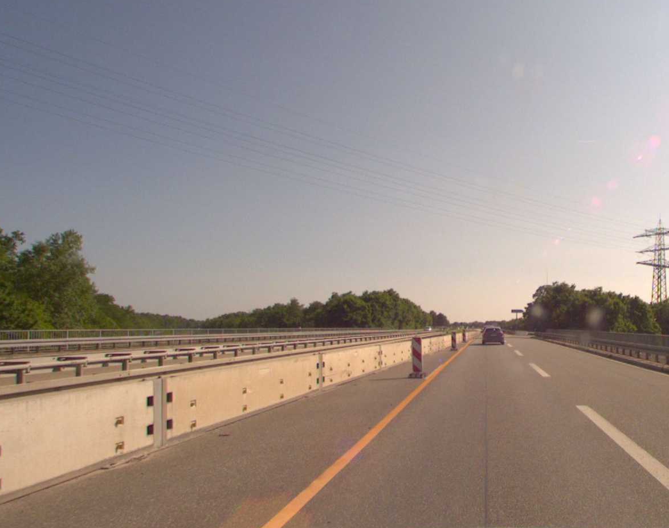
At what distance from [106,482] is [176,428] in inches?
70.5

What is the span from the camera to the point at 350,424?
28.0 ft

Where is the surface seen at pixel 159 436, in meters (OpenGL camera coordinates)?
(-2.07, -2.16, -7.60)

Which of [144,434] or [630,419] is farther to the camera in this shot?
[630,419]

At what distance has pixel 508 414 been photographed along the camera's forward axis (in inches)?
339

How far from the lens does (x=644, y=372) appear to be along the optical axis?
15.5 meters

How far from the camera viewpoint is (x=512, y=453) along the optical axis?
6030 mm

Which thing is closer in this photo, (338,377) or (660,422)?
(660,422)

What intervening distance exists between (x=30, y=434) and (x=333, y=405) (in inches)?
224

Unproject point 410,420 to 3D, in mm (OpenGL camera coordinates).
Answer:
(1248, -2473, -8728)

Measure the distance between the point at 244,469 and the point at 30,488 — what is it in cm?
181

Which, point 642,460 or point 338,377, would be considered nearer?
point 642,460

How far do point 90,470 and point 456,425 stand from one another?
177 inches

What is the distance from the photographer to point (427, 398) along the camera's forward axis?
11.1m

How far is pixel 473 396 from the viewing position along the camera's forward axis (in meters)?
11.3

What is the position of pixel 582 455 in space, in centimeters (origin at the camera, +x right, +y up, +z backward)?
(279, -214, -563)

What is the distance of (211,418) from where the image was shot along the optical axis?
8.72m

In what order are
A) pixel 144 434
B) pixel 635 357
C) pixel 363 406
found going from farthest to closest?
pixel 635 357
pixel 363 406
pixel 144 434

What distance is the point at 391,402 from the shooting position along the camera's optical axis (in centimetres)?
1074

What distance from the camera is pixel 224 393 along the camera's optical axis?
360 inches

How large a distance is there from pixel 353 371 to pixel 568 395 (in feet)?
21.5

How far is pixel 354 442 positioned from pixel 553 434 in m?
2.67

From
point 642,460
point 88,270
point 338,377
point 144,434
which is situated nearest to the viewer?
point 642,460
